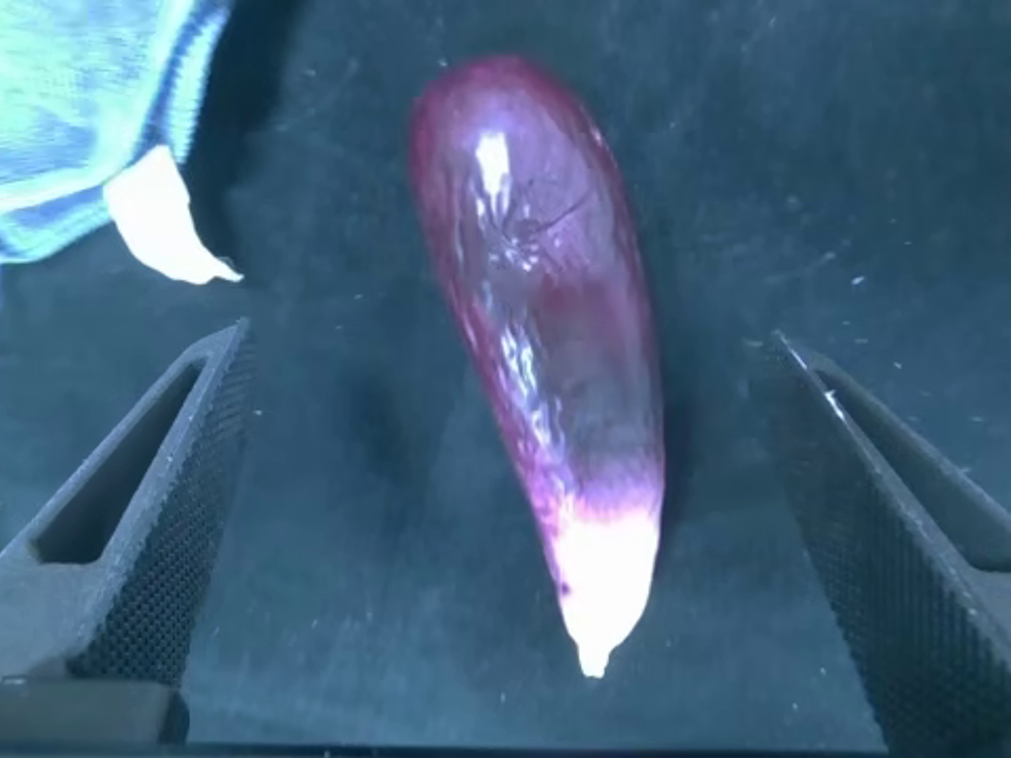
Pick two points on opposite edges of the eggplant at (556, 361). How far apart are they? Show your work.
Physical size ≈ 3.8 cm
Edge pixels: (483, 384), (654, 332)
Size in pixels = sqrt((654 - 483)^2 + (384 - 332)^2) = 179 px
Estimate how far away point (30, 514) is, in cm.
19.3
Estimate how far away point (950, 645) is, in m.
0.076
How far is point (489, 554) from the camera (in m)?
0.200
